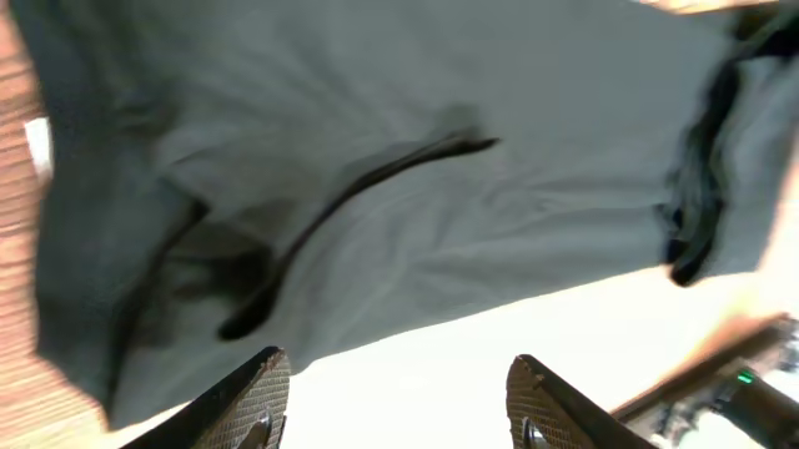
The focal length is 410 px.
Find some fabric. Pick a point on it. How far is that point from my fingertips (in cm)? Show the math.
Where the fingertips would meet: pixel (396, 369), depth: about 9.5 cm
Fabric: pixel (308, 87), depth: about 17.5 cm
Forward = object depth - fingertip depth = 17.5 - 9.5 = 8.0 cm
Right of the fingertips: about -3.9 cm
Down from the fingertips: about -9.3 cm
Total distance = sqrt(forward^2 + right^2 + down^2) = sqrt(8.0^2 + (-3.9)^2 + (-9.3)^2) = 12.9 cm
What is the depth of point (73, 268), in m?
0.165
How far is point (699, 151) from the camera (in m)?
0.283
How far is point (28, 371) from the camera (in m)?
0.178
